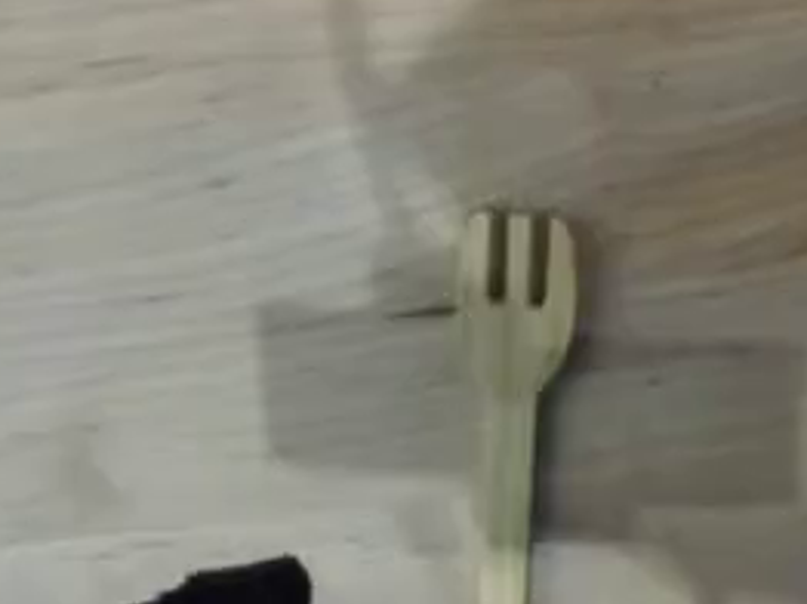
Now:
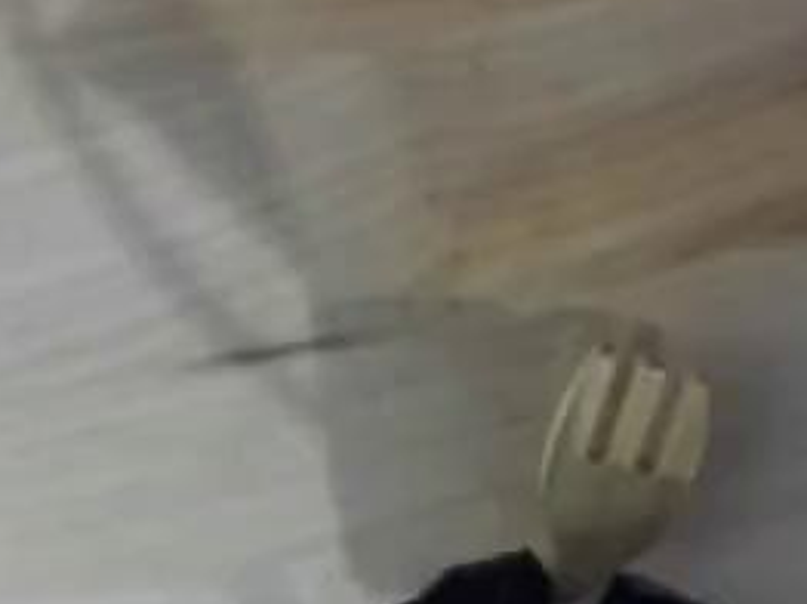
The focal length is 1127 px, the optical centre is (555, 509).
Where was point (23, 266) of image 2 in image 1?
[287, 224]
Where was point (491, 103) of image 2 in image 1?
[662, 115]
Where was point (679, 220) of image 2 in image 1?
[802, 219]
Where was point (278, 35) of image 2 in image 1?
[508, 54]
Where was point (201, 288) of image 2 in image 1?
[420, 251]
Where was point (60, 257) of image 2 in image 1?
[316, 218]
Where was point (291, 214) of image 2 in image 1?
[497, 195]
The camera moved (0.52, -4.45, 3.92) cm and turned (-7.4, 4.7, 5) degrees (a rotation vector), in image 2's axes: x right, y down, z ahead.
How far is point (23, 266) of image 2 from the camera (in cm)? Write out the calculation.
Same point in image 1: (287, 224)
Lens distortion: small
With the camera's turn undone = (287, 224) rotated by (7.4, -4.7, -5) degrees = (141, 85)
Parallax in y = 85 − 266 = -181 px
Pixels from centre = 85 − 509 = -424 px
Depth = (focal length × move down − pixels from centre × move ahead) ÷ parallax = (1127 × (-4.45) − (-424) × 3.92) ÷ (-181) = (-5015.15 − (-1662.08)) ÷ (-181) = -3353.07 ÷ (-181) = 18.5 cm
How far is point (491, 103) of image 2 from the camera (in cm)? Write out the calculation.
Same point in image 1: (662, 115)
Lens distortion: small
With the camera's turn undone = (662, 115) rotated by (7.4, -4.7, -5) degrees = (530, -60)
Parallax in y = -60 − 103 = -163 px
Pixels from centre = -60 − 509 = -569 px
Depth = (focal length × move down − pixels from centre × move ahead) ÷ parallax = (1127 × (-4.45) − (-569) × 3.92) ÷ (-163) = (-5015.15 − (-2230.48)) ÷ (-163) = -2784.67 ÷ (-163) = 17.1 cm
